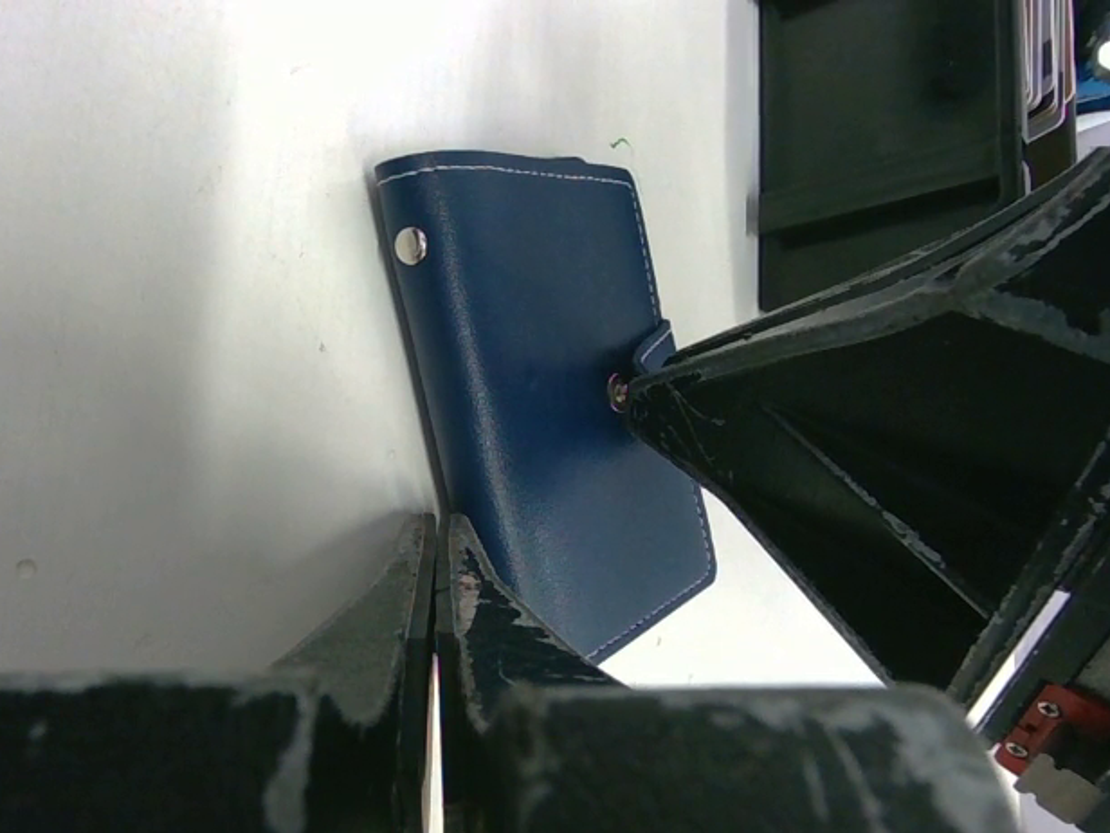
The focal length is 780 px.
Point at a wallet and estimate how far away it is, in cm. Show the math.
Position in the image: (516, 233)
Edge pixels: (496, 153), (614, 650)
Size in the image = √((614 - 496)² + (650 - 153)²) = 511 px
Physical size ≈ 10.7 cm
Distance from the camera = focal length × physical size / size in the image = 780 × 10.7 / 511 = 16.3 cm
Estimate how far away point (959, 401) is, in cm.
10.2
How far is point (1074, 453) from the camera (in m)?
0.093
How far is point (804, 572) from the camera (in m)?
0.132
